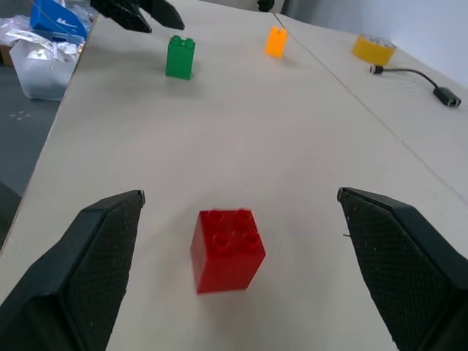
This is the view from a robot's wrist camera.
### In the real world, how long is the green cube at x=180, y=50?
Probably 1.7 inches.

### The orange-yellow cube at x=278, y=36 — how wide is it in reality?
1.2 inches or so.

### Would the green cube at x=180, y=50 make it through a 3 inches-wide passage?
Yep.

